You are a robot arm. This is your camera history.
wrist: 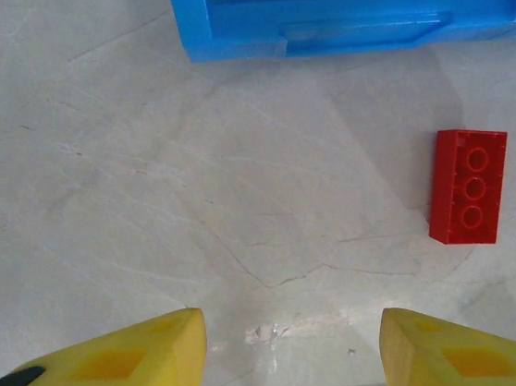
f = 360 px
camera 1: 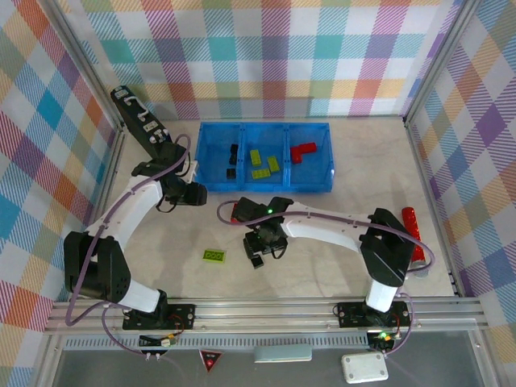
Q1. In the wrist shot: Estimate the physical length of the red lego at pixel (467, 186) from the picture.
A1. 6.3 cm

